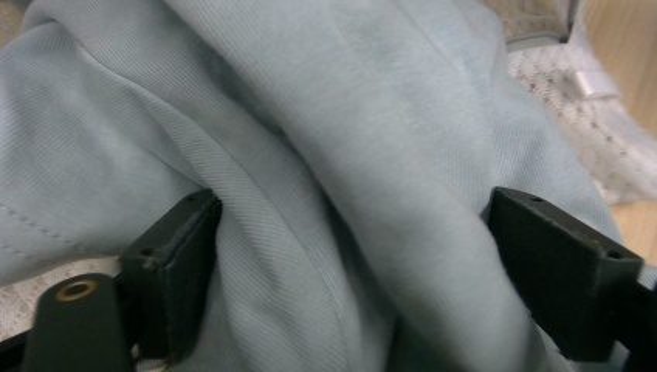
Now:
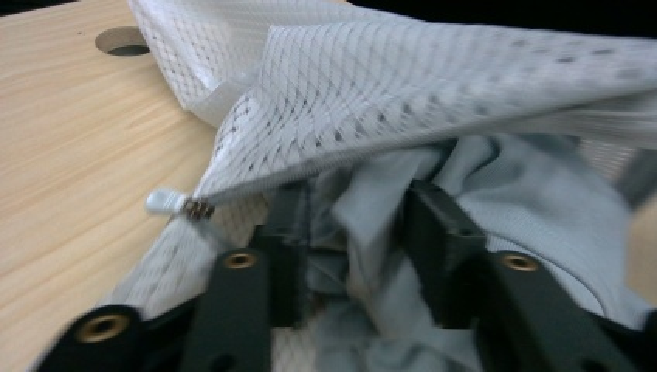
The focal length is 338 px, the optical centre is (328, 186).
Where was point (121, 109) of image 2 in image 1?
out of view
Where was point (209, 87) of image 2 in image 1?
out of view
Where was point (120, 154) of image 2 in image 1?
out of view
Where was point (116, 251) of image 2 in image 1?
out of view
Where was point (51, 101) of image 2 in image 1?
out of view
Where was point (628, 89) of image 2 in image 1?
moved
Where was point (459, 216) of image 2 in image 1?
on the gripper
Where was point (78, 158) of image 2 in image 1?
out of view
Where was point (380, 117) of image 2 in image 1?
moved
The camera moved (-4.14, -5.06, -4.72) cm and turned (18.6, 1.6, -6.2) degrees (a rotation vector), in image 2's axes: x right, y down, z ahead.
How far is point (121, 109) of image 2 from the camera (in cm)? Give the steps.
Same point in image 1: out of view, so can't triangulate
Depth by eye: about 23.6 cm
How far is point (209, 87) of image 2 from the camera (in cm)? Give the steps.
Same point in image 1: out of view, so can't triangulate
Depth by eye: about 23.0 cm
